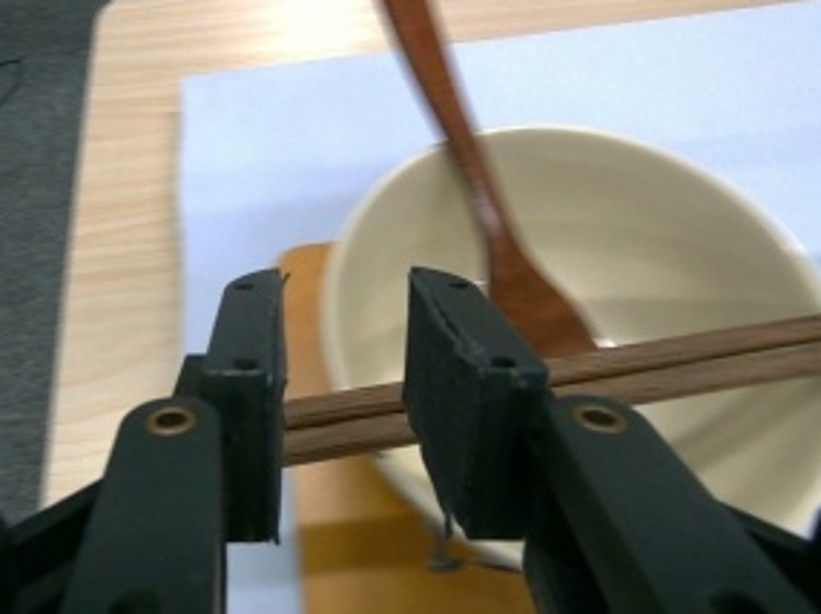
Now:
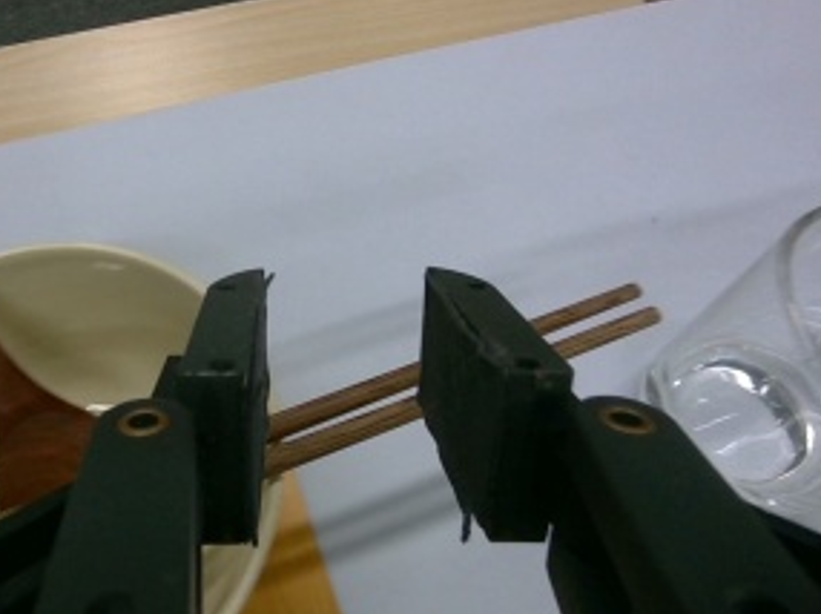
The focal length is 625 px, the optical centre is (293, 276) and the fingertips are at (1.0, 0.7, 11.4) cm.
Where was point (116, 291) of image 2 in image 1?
[600, 183]
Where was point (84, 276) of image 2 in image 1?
[577, 163]
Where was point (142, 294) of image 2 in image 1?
[627, 188]
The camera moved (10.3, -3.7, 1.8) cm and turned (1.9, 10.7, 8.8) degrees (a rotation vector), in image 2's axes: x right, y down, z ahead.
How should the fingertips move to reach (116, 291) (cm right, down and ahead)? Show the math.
Match in image 1: (600, 183)
Lens distortion: small
Corrected for the turn = (600, 183) rotated by (-1.9, -10.7, -8.8) degrees = (451, 176)
Parallax in x = 451 − 116 = 335 px
Pixels from centre = 451 − 293 = 158 px
Depth = (focal length × move right − pixels from centre × move ahead) / parallax = (625 × 10.3 − 158 × 1.8) / 335 = (6437.5 − 284.4) / 335 = 6153.1 / 335 = 18.4 cm
Right of the camera = (x − centre x) × depth / focal length = (116 − 293) × 18.4 / 625 = -5.2 cm
Down from the camera = (y − centre y) × depth / focal length = (291 − 276) × 18.4 / 625 = 0.4 cm
Offset = (right, down, depth) − fingertips = (-5.2, 0.4, 18.4) − (1.0, 0.7, 11.4) = (-6.2, -0.3, 7.0) cm
If I closed now, would that point be between the fingertips? no
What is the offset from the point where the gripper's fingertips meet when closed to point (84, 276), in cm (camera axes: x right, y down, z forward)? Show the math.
Match in image 1: (577, 163)
Lens distortion: small
Corrected for the turn = (577, 163) rotated by (-1.9, -10.7, -8.8) degrees = (428, 160)
Parallax in x = 428 − 84 = 344 px
Pixels from centre = 428 − 293 = 135 px
Depth = (focal length × move right − pixels from centre × move ahead) / parallax = (625 × 10.3 − 135 × 1.8) / 344 = (6437.5 − 243) / 344 = 6194.5 / 344 = 18.0 cm
Right of the camera = (x − centre x) × depth / focal length = (84 − 293) × 18.0 / 625 = -6.0 cm
Down from the camera = (y − centre y) × depth / focal length = (276 − 276) × 18.0 / 625 = 0.0 cm
Offset = (right, down, depth) − fingertips = (-6.0, 0.0, 18.0) − (1.0, 0.7, 11.4) = (-7.0, -0.7, 6.6) cm
If I closed now, would that point be between the fingertips? no
